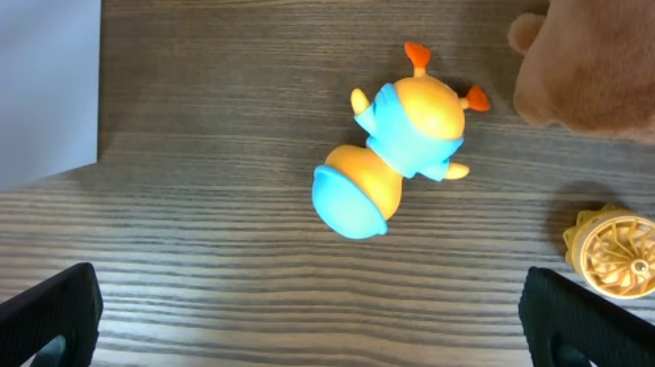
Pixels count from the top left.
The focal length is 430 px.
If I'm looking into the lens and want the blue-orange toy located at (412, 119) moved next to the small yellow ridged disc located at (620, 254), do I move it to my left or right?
Left
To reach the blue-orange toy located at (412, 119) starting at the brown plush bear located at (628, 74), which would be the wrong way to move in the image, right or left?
Right
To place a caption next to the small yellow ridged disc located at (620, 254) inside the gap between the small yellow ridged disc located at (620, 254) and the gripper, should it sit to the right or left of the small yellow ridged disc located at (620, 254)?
Left
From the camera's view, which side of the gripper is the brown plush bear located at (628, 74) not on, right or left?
Left
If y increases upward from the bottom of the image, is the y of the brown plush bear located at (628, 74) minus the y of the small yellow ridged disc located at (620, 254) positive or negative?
Positive
